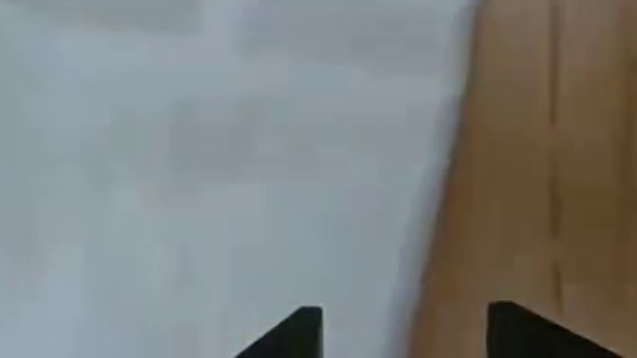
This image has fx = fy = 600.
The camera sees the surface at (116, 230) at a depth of sixteen centimetres.
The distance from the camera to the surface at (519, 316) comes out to nine centimetres.
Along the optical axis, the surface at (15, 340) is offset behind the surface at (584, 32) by six centimetres.
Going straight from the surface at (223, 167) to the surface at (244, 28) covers three centimetres.
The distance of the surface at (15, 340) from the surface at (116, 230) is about five centimetres.
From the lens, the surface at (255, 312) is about fifteen centimetres away.
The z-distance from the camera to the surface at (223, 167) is fifteen centimetres.
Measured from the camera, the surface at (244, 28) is fourteen centimetres away.
